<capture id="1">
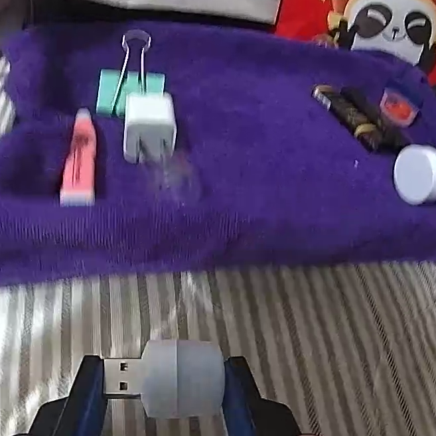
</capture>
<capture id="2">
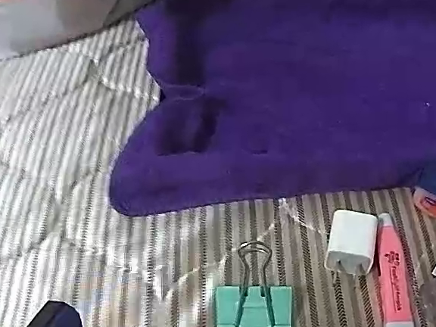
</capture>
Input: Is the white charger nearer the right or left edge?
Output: Right.
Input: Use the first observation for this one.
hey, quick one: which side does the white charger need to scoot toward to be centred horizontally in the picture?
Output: Right.
